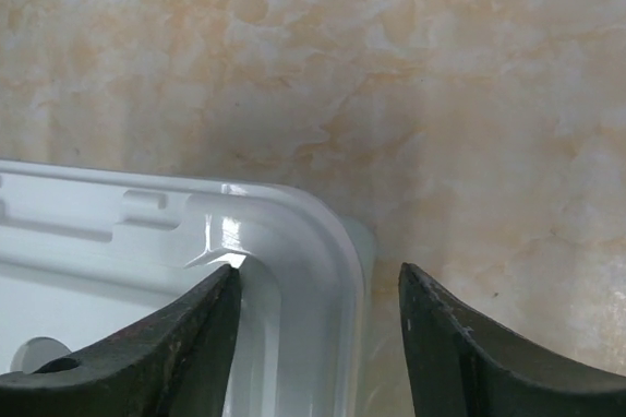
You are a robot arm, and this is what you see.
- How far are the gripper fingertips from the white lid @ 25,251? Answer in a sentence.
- The straight-line distance between the gripper tips and the white lid @ 25,251 is 0.107 m.
